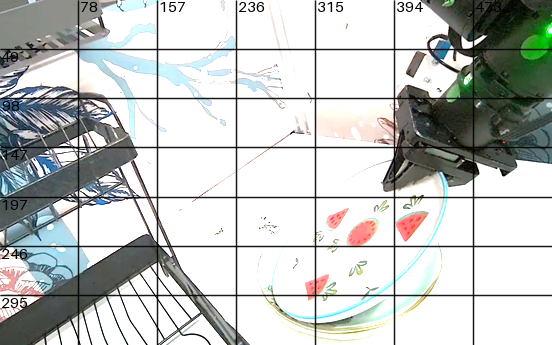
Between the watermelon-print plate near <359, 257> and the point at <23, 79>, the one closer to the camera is the watermelon-print plate near <359, 257>.
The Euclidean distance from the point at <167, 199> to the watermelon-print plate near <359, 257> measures 0.452 m.
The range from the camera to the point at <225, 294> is 0.444 m.
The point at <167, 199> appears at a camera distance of 0.703 m.
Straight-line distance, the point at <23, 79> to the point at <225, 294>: 0.446 m.
